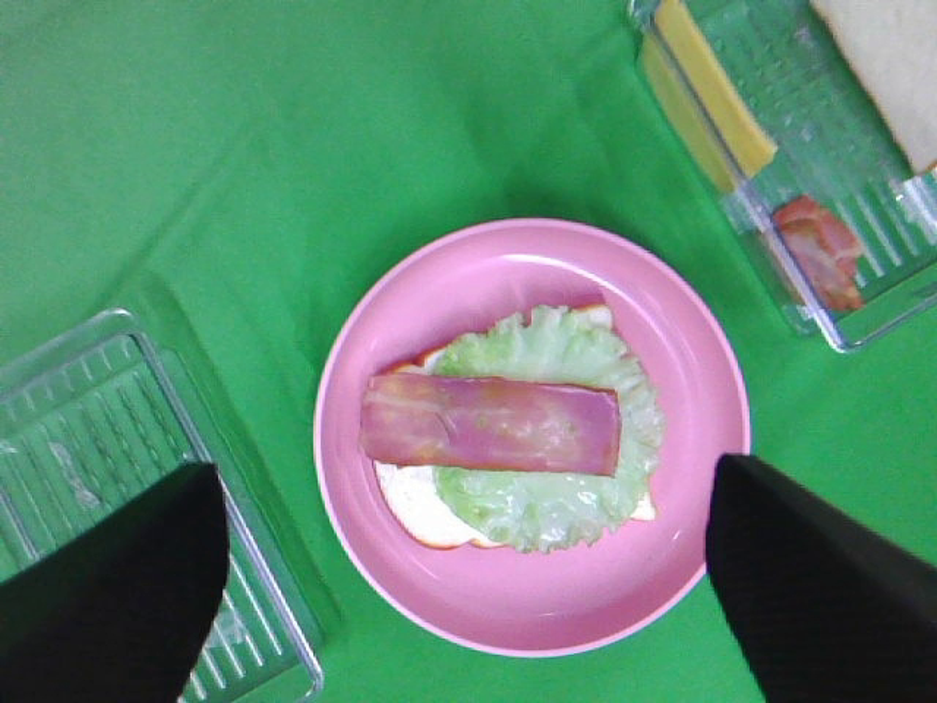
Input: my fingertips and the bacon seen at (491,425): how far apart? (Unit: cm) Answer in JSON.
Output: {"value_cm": 22.7}
